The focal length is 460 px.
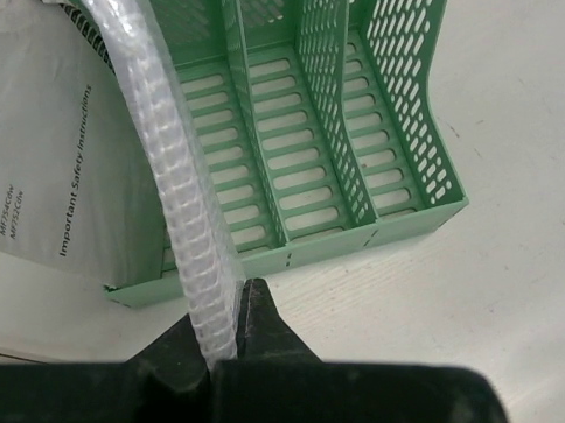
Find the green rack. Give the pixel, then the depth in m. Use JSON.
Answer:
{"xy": [361, 127], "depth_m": 0.520}

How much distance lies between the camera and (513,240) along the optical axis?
0.487 metres

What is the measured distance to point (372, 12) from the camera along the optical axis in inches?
19.79

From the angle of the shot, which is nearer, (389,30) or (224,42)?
(389,30)

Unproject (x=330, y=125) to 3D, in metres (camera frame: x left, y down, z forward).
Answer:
(-0.049, -0.087, 0.474)

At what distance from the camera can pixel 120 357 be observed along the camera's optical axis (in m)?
0.439

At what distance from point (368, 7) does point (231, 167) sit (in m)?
0.226

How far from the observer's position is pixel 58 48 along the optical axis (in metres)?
0.311

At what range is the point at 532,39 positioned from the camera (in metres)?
0.565

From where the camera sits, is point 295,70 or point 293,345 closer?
point 293,345

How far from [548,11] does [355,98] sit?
0.268 m

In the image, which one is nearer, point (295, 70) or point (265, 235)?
point (265, 235)

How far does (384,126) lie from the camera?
51.8 cm

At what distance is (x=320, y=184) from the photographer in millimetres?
497

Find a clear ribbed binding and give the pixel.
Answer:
(168, 174)

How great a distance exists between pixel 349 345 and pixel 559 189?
0.285m

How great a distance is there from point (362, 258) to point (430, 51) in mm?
203

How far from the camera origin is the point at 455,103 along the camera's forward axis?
1.758 ft

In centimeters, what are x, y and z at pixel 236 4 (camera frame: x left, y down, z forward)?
(3.2, -14.5, 32.5)
